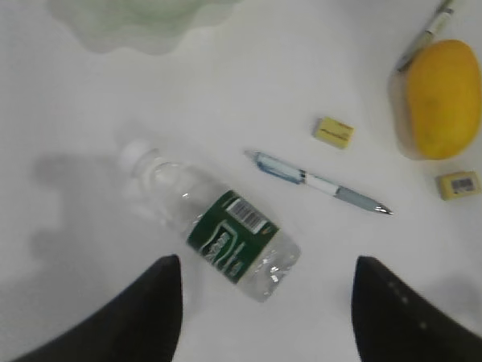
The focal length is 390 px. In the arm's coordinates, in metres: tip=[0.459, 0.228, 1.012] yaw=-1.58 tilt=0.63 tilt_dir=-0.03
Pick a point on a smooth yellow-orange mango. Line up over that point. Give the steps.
Smooth yellow-orange mango: at (444, 76)
Where the gripper would land: (258, 283)
Error right in the image ≈ 0.163 m
Error up in the image ≈ 0.180 m
Image right, in the arm's axes = (cos(yaw), sin(yaw)) = (cos(-1.58), sin(-1.58)) = (-0.009, -1.000)
Image up, in the arm's axes = (-sin(yaw), cos(yaw)) = (1.000, -0.009)
Move = error right * image right + error up * image up = 0.163 * (-0.009, -1.000) + 0.180 * (1.000, -0.009) = (0.179, -0.165) m
Goal = tip + move = (0.459, 0.228) + (0.179, -0.165) = (0.638, 0.063) m
Length of the move = sqrt(0.179^2 + (-0.165)^2) = 0.243 m
Already lined up (within 0.02 m)? 0.243 >= 0.02, so no
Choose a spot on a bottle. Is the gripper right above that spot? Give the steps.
Bottle: at (217, 222)
Where the gripper would land: (258, 283)
Error right in the image ≈ -0.032 m
Error up in the image ≈ 0.047 m
Image right, in the arm's axes = (cos(yaw), sin(yaw)) = (cos(-1.58), sin(-1.58)) = (-0.009, -1.000)
Image up, in the arm's axes = (-sin(yaw), cos(yaw)) = (1.000, -0.009)
Move = error right * image right + error up * image up = -0.032 * (-0.009, -1.000) + 0.047 * (1.000, -0.009) = (0.047, 0.032) m
Goal = tip + move = (0.459, 0.228) + (0.047, 0.032) = (0.506, 0.260) m
Length of the move = sqrt(0.047^2 + 0.032^2) = 0.057 m
Lined up (within 0.02 m)? 0.057 >= 0.02, so no
